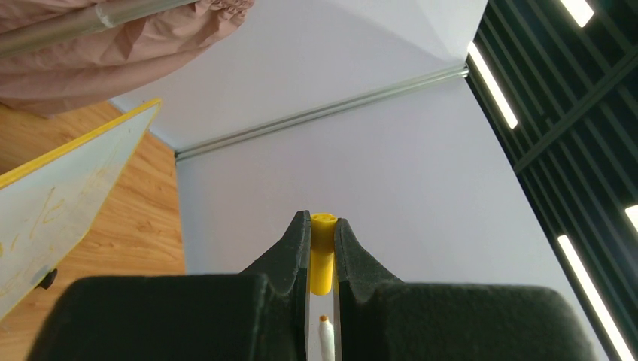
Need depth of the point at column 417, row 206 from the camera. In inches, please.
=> approximately 35.1 inches
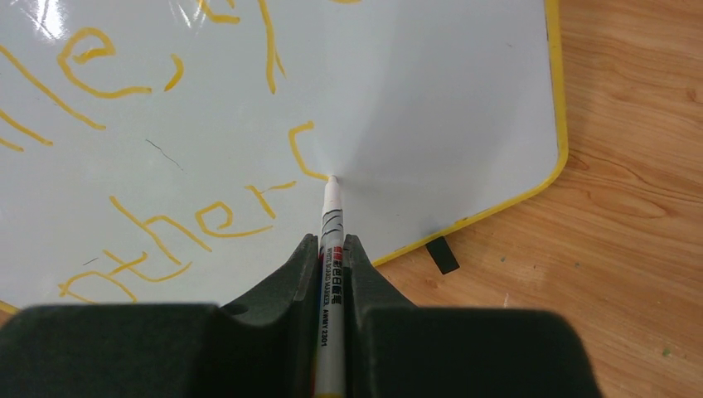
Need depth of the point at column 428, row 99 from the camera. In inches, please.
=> approximately 6.5 inches
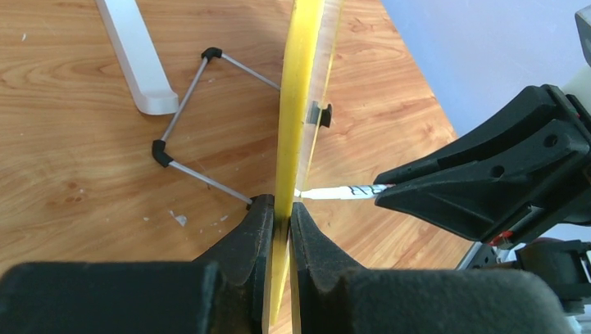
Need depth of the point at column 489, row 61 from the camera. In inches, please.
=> approximately 28.3 inches
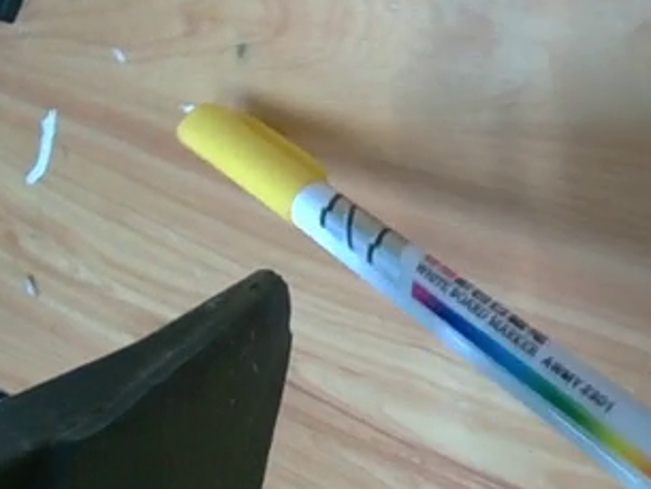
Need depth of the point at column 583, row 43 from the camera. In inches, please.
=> approximately 5.7 inches
